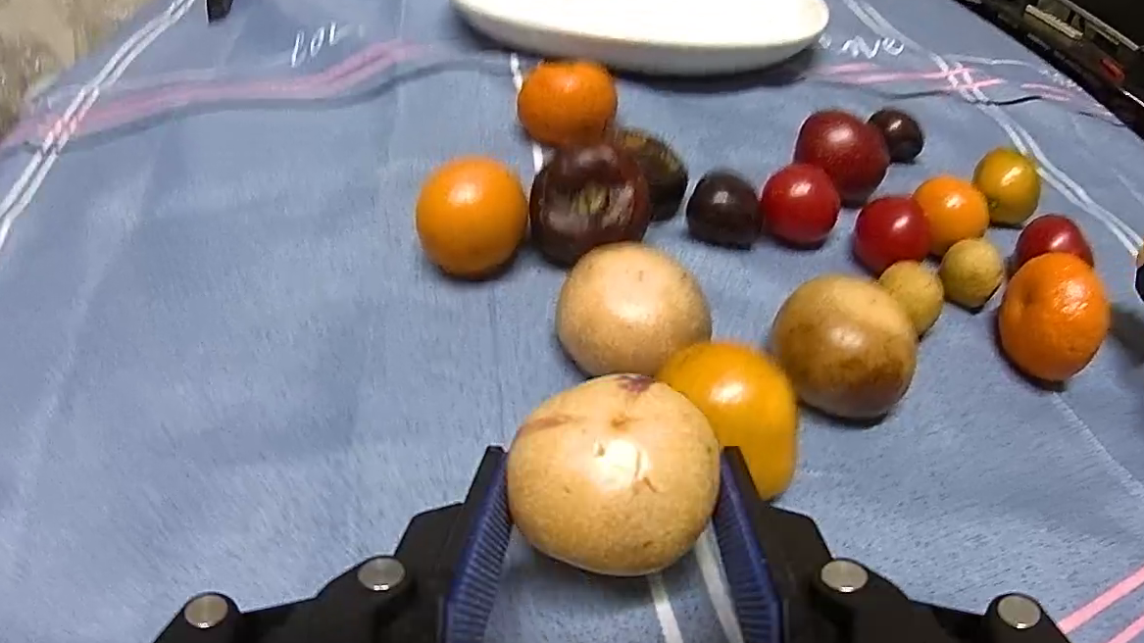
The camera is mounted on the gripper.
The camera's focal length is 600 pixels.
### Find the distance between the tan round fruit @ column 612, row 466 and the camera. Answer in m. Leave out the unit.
0.100

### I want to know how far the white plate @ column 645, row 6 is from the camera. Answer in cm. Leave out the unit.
39.4

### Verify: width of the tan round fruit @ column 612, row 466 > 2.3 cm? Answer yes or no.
yes

